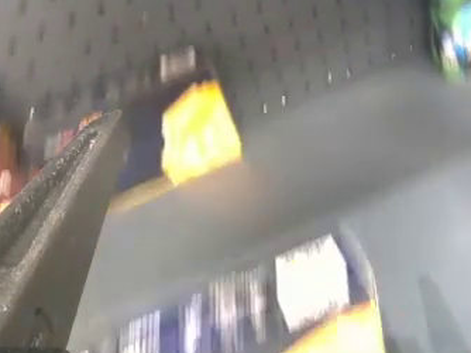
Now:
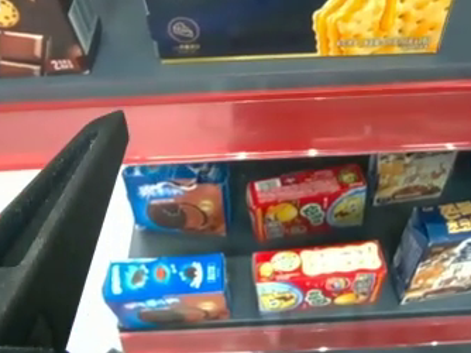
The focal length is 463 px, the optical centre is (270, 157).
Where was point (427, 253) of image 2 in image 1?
out of view
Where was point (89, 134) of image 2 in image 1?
on the gripper
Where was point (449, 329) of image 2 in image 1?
out of view
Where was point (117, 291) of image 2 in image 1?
out of view
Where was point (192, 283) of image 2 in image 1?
out of view
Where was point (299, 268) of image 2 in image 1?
out of view
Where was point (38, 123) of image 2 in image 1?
out of view
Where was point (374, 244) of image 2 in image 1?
out of view
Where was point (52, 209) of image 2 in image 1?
on the gripper
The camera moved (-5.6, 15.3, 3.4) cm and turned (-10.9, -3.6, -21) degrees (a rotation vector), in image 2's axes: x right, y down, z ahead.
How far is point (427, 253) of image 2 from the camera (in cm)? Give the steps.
Same point in image 1: out of view, so can't triangulate
Depth by eye ≈ 47.7 cm
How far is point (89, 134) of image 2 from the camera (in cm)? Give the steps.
Same point in image 1: it moves with the camera, so can't triangulate
Depth by eye ≈ 10.9 cm
